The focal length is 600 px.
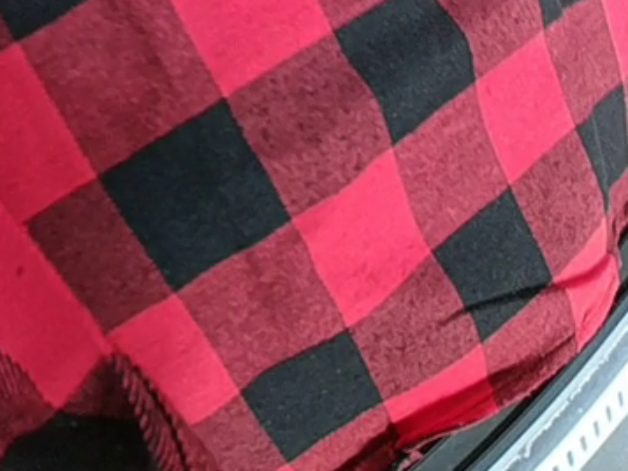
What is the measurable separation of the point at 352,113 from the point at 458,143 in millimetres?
42

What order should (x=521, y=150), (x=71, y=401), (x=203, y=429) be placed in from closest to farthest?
(x=71, y=401) < (x=203, y=429) < (x=521, y=150)

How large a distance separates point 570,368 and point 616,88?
5.01 inches

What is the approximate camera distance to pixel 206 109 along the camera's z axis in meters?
0.152

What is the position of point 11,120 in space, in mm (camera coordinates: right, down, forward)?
(-72, -27, 130)

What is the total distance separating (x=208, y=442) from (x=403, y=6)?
0.144m

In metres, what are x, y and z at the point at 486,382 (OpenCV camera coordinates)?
(0.064, 0.053, 0.212)

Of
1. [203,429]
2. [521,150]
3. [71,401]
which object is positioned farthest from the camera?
[521,150]

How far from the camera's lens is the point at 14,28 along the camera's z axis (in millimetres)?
126

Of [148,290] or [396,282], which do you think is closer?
[148,290]

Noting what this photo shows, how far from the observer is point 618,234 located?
0.246 metres

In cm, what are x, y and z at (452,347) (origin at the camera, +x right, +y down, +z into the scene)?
(4.8, 3.8, 20.3)

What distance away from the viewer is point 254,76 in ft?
0.509

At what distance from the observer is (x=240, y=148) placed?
0.517ft

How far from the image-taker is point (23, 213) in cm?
13.8

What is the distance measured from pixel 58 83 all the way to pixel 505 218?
0.494ft

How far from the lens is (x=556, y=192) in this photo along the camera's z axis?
21.3 centimetres

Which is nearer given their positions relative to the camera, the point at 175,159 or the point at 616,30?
the point at 175,159

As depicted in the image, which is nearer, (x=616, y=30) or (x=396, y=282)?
(x=396, y=282)

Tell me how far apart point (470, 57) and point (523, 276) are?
7.8cm

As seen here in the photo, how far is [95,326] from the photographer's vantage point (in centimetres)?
14.3

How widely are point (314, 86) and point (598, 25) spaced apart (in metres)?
0.133

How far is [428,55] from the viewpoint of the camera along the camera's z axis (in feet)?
0.588
